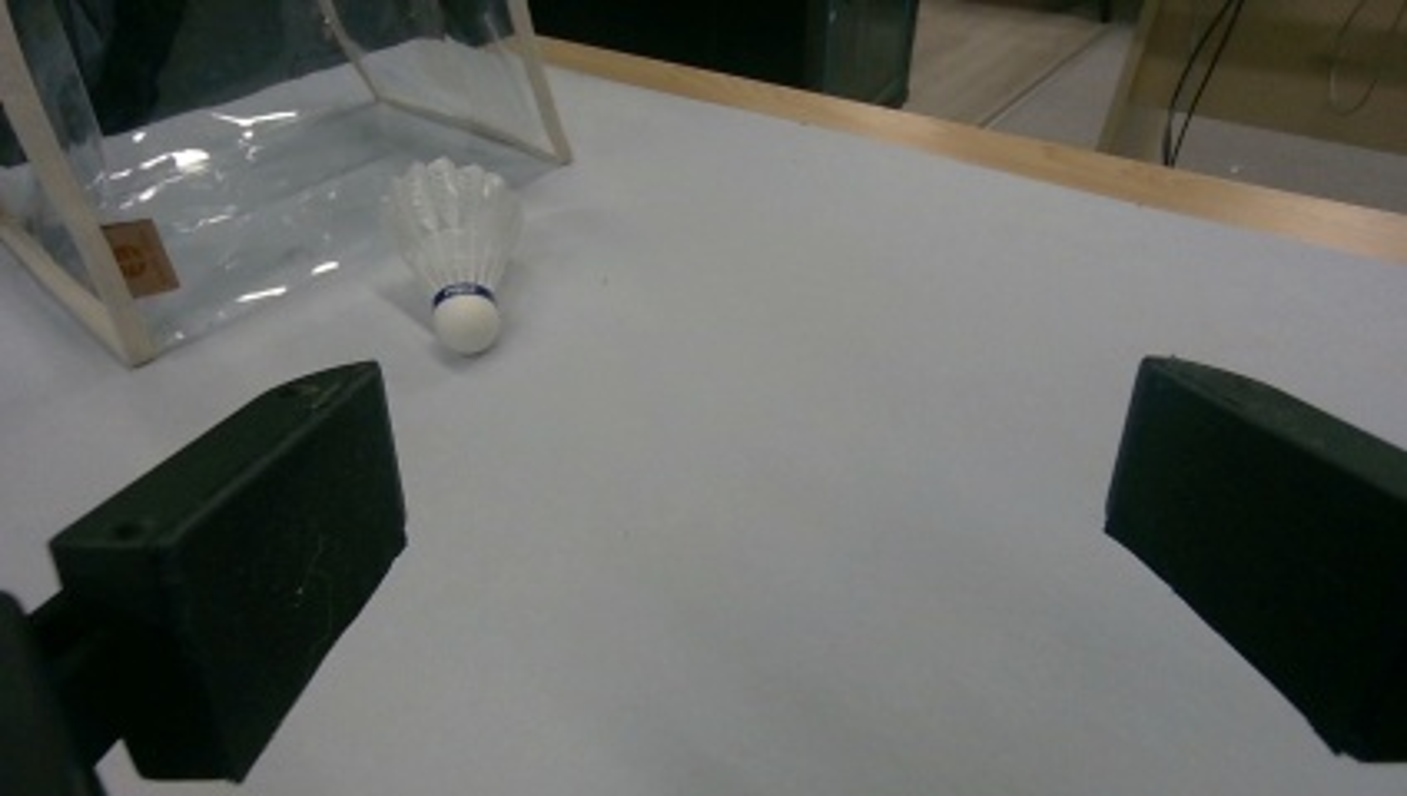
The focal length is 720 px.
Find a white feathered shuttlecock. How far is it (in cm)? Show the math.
Position in the image: (456, 210)
Edge pixels: (403, 257), (506, 257)
Apparent span = 506 - 403 = 103 px
Physical span ≈ 4.3 cm
Distance = focal length × physical span / apparent span = 720 × 4.3 / 103 = 30.1 cm
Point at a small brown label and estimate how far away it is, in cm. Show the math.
Position in the image: (134, 240)
Edge pixels: (127, 224), (157, 294)
Apparent span = √((157 - 127)² + (294 - 224)²) = 76 px
Physical span ≈ 3.0 cm
Distance = focal length × physical span / apparent span = 720 × 3.0 / 76 = 28.4 cm
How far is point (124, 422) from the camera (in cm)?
28.3
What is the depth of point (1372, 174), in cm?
115.2
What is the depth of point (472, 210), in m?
0.308
